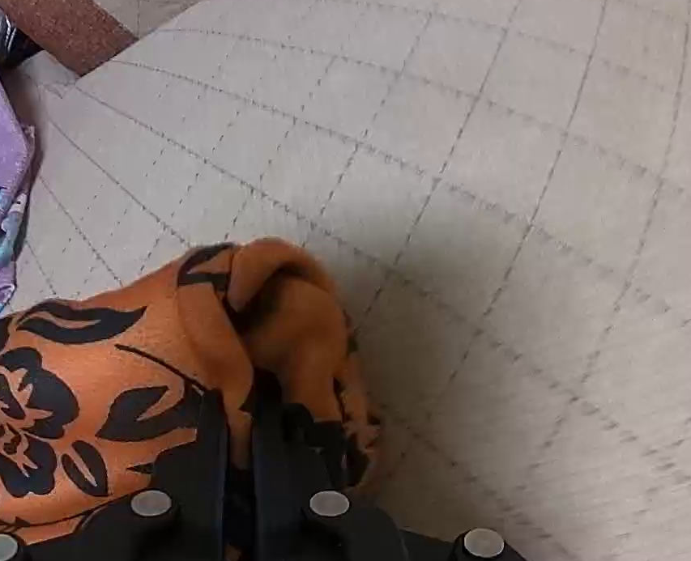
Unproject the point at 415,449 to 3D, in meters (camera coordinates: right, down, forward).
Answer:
(0.021, 0.048, 0.138)

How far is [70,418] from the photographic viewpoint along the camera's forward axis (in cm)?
10.8

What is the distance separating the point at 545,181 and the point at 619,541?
108 millimetres

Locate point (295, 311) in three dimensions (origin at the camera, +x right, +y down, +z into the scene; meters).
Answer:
(-0.011, 0.007, 0.107)

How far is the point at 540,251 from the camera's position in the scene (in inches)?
5.69

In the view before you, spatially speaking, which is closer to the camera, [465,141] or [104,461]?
[104,461]

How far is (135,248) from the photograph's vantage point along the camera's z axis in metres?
0.221

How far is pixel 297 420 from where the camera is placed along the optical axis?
10.2cm

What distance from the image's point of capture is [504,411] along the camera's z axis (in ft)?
0.433

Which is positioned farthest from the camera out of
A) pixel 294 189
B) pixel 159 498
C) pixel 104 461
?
pixel 294 189

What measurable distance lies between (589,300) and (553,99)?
0.239 feet

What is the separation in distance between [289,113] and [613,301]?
0.495 feet

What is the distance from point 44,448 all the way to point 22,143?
0.852 ft

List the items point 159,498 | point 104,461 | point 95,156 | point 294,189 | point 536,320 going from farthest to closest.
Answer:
point 95,156, point 294,189, point 536,320, point 104,461, point 159,498

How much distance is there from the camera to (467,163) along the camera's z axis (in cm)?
16.5

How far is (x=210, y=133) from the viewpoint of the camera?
0.753ft

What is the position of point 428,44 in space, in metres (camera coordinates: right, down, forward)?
(0.039, -0.097, 0.192)

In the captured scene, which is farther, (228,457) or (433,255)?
(433,255)

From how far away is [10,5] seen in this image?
29.2cm

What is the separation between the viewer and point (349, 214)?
0.178m

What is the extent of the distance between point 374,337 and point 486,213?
53mm

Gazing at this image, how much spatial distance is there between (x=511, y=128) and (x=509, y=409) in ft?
0.304
